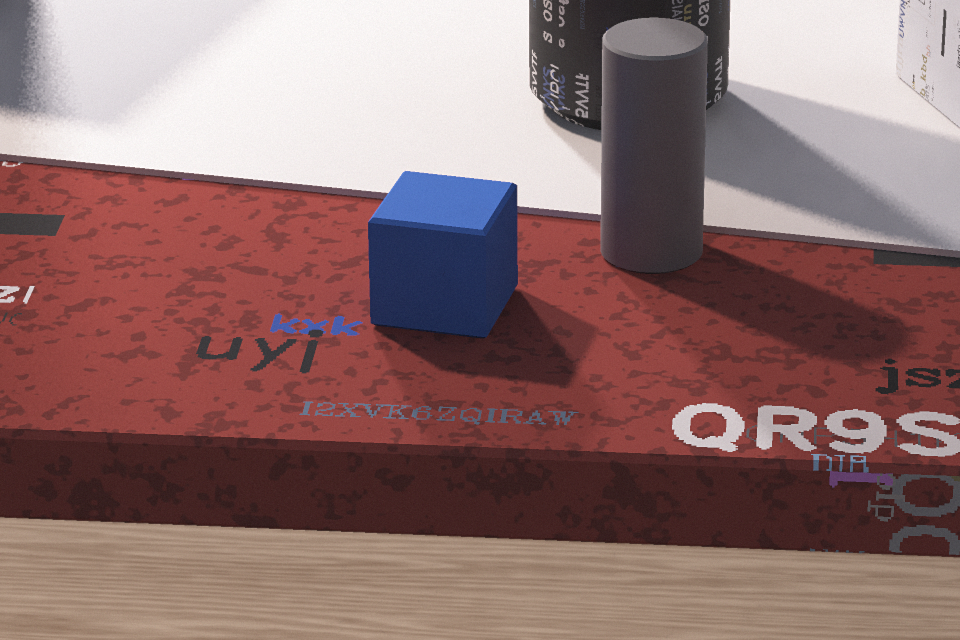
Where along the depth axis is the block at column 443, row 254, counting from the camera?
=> 95.0 centimetres.
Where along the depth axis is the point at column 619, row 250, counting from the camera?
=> 99.5 centimetres.
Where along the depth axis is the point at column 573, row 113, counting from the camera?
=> 107.4 centimetres.
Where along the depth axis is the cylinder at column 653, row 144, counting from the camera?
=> 97.5 centimetres.
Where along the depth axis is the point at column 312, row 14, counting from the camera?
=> 116.5 centimetres.
